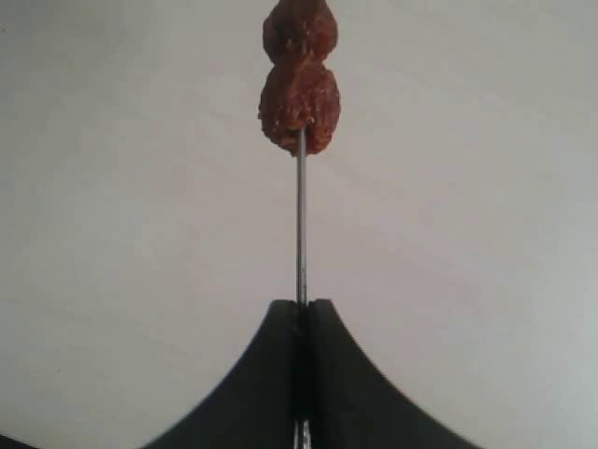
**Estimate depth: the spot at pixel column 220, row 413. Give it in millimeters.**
69 mm.

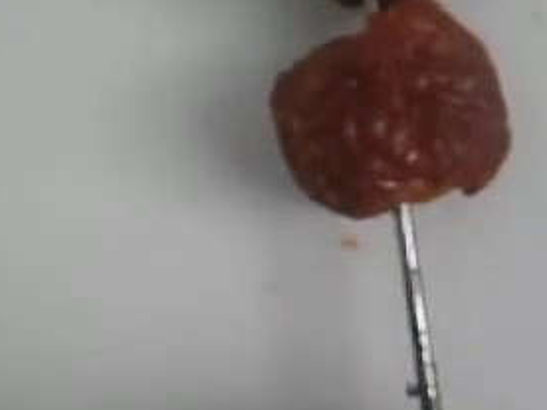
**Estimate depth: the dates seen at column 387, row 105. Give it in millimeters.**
119 mm.

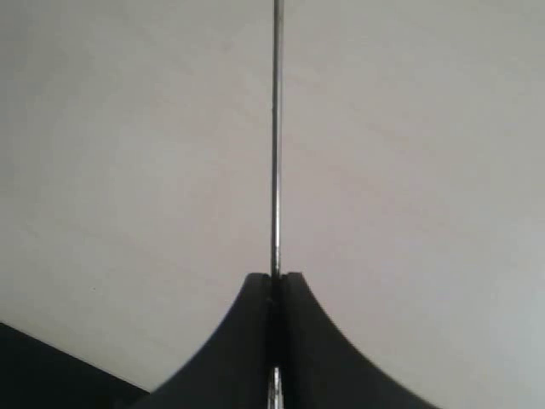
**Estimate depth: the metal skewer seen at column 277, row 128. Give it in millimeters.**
237 mm.

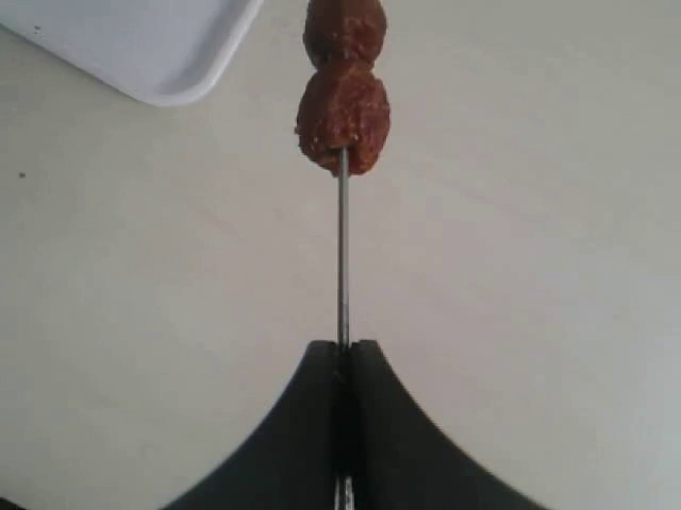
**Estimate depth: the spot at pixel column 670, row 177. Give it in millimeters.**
276 mm.

